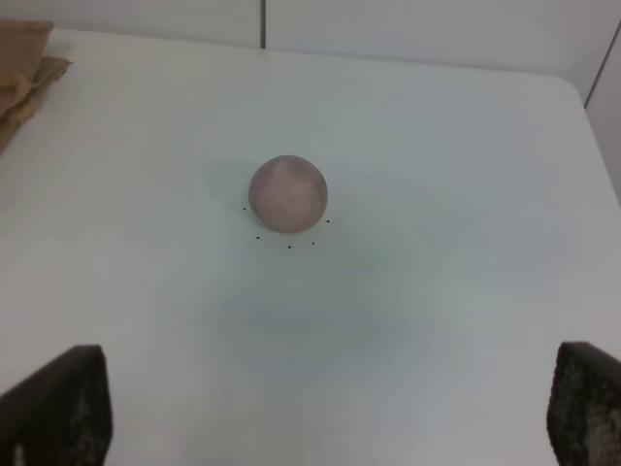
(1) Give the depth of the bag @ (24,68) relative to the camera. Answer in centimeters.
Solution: 61.4
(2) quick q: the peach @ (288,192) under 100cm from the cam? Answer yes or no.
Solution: Yes
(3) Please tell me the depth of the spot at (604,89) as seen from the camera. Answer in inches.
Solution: 28.9
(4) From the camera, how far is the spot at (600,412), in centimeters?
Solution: 10.1
